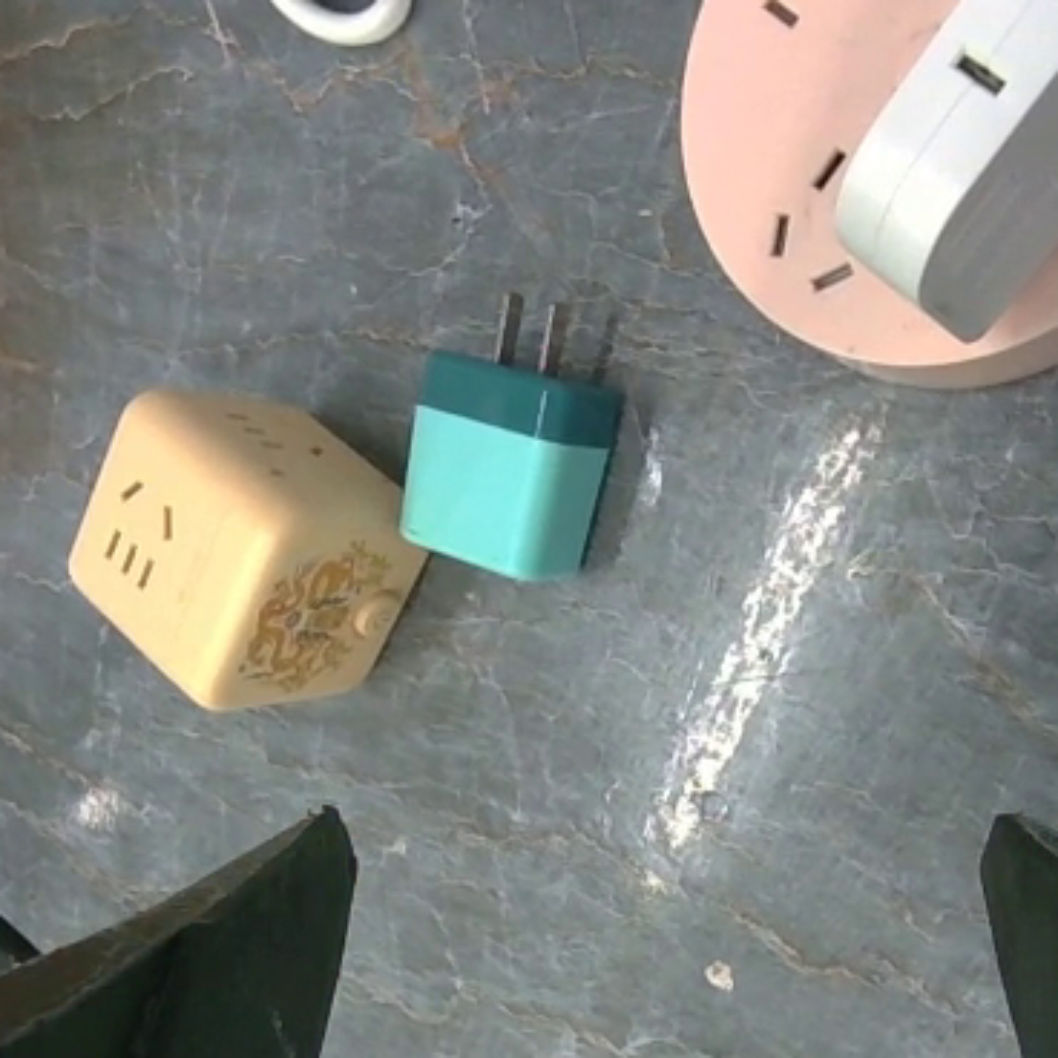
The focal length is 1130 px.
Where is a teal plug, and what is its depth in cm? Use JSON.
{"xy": [513, 461], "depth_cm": 24.7}
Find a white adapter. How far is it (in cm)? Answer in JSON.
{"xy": [1033, 116], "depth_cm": 14.1}
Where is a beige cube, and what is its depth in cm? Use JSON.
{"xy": [242, 553], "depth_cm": 24.4}
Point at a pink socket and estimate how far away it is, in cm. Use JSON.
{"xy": [1033, 288], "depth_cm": 19.1}
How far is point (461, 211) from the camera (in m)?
0.277
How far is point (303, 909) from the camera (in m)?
0.134
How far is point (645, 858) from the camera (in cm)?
27.4
